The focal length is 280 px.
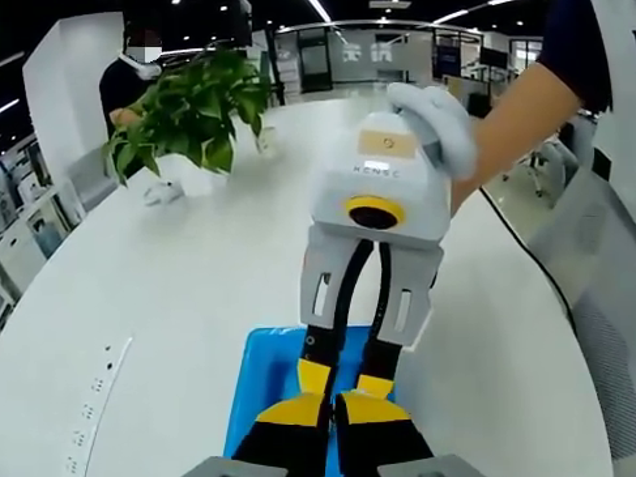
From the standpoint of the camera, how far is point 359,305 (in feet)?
1.002

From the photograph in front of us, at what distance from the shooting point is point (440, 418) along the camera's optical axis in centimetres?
18.5

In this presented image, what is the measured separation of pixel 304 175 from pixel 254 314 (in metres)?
0.385

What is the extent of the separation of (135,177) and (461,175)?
3.896ft

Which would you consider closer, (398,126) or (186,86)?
(398,126)

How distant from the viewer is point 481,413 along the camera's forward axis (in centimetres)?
17.8

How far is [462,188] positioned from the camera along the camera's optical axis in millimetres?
197

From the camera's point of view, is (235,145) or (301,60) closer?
(235,145)

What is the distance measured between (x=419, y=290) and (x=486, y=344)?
0.526 feet

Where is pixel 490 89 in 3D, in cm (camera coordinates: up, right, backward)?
(287.1, 309.0, -382.0)

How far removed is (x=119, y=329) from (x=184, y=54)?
589.1 centimetres

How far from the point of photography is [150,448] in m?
0.176

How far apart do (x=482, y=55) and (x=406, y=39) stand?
2064 millimetres

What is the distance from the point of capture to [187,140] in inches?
17.87

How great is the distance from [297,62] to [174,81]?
6.416 metres

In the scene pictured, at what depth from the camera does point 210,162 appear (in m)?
0.509

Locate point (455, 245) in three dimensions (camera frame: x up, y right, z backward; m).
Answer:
(-0.006, 0.199, -0.367)

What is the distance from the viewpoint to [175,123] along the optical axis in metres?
0.447

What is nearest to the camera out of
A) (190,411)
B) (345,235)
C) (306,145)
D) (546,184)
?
(345,235)

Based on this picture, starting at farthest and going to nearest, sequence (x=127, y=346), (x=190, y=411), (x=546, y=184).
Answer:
(x=546, y=184)
(x=127, y=346)
(x=190, y=411)

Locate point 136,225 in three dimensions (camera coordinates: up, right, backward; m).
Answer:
(0.044, -0.440, -0.566)

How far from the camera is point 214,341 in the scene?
0.934ft

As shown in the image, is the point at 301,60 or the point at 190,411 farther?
the point at 301,60
